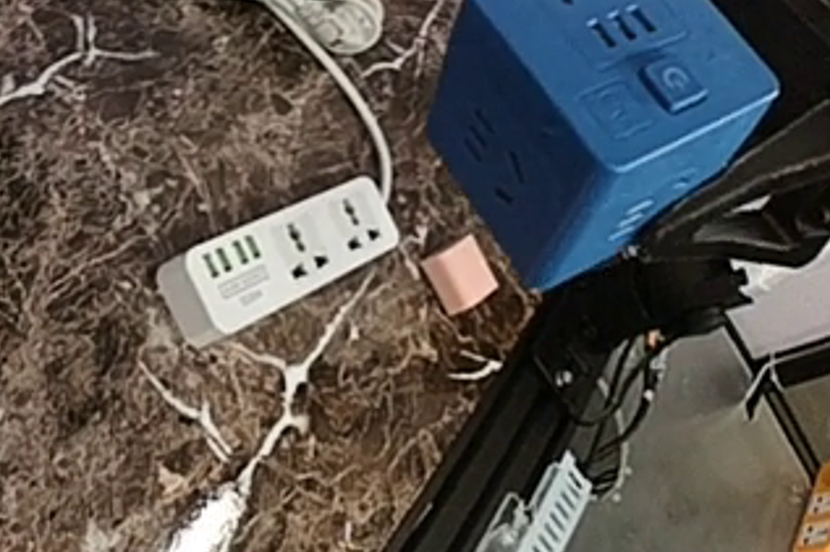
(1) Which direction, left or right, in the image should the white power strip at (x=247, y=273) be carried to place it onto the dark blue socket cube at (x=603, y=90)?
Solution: Right
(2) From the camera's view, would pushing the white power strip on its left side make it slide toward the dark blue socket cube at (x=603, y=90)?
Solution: Yes
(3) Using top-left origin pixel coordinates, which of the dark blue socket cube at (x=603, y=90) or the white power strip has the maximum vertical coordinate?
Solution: The white power strip
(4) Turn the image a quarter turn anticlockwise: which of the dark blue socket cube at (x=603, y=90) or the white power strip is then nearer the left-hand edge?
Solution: The dark blue socket cube
